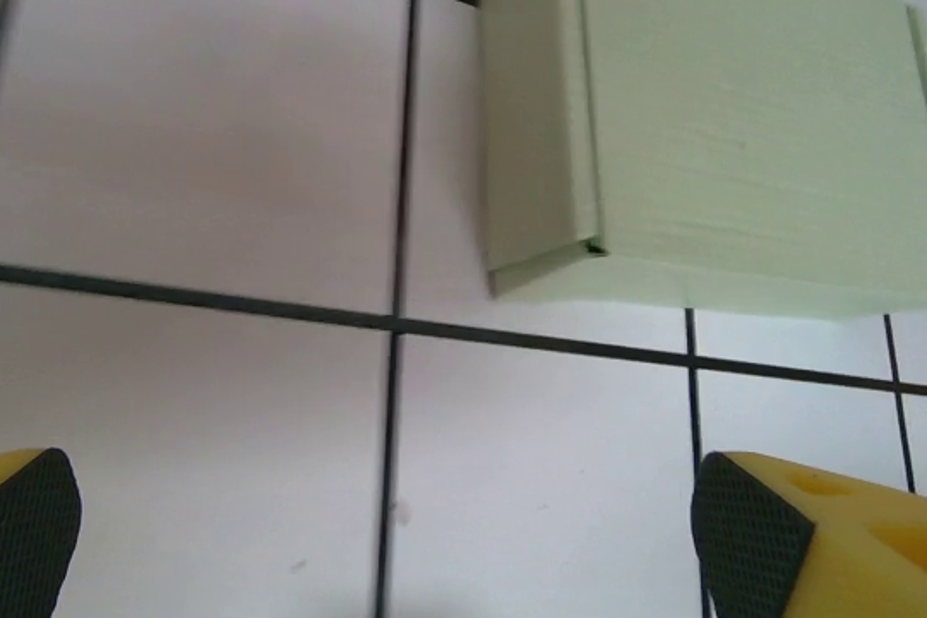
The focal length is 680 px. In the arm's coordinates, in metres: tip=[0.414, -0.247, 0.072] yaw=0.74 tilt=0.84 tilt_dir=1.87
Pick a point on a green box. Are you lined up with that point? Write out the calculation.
Green box: at (722, 113)
Spot straight below the gripper: (260, 462)
Offset right in the image ≈ 0.106 m
Offset up in the image ≈ 0.086 m
Image right, in the arm's axes = (cos(yaw), sin(yaw)) = (cos(0.74), sin(0.74)) = (0.738, 0.674)
Image up, in the arm's axes = (-sin(yaw), cos(yaw)) = (-0.674, 0.738)
Move = offset right · image right + offset up · image up = 0.106 · (0.738, 0.674) + 0.086 · (-0.674, 0.738) = (0.020, 0.135) m
Target = tip + move = (0.414, -0.247) + (0.020, 0.135) = (0.434, -0.112) m
Length of the move = √(0.020² + 0.135²) = 0.136 m
Lined up (within 0.02 m)? 0.136 ≥ 0.02, so no
